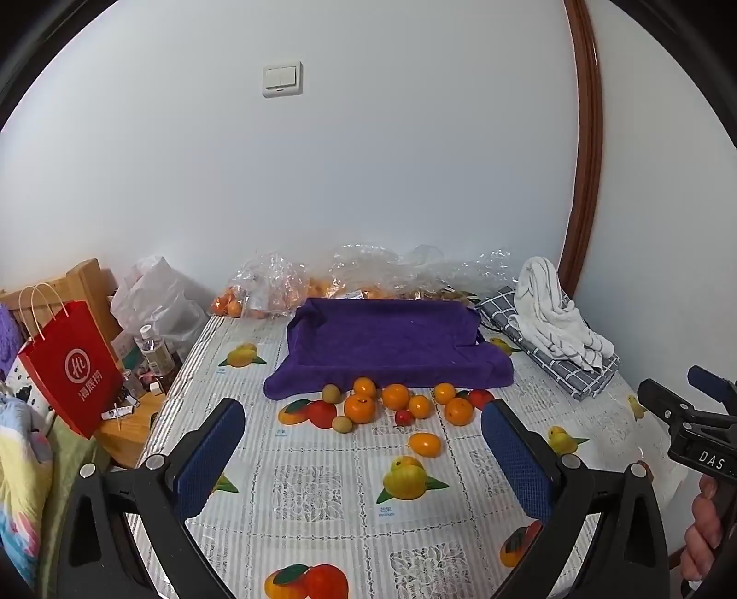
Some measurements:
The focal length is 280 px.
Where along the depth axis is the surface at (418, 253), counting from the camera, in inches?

23.4 in

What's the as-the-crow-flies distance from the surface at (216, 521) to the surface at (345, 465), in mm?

175 mm

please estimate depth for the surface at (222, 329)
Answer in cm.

53.2 cm

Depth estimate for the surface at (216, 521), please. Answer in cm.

22.6 cm

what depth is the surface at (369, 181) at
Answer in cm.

57.3 cm

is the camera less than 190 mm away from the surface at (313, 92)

nope

